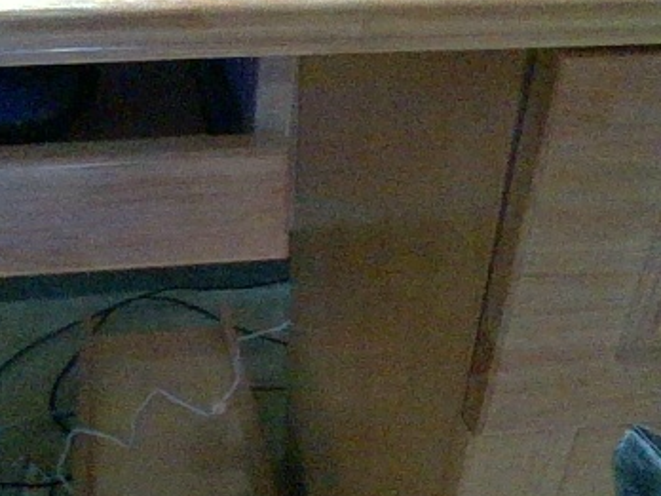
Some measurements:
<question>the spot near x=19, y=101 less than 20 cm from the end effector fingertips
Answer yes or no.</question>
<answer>No.</answer>
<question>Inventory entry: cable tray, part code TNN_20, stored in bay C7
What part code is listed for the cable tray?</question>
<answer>TNN_20</answer>
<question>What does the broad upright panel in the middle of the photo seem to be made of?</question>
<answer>Wood, or a wood-look board</answer>
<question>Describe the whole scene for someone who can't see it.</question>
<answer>The photo is a dim, grainy view of brown furniture with an edge running across the top and a broad upright panel in the middle. At the lower left, a pale cord and some dark cables lie loosely in the space beside the panel. A small part of a greyish-blue object shows at the bottom right corner.</answer>
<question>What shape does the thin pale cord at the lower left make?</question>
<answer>It runs in a wavy, zigzag line with several bends.</answer>
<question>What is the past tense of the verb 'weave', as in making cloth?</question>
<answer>Wove</answer>
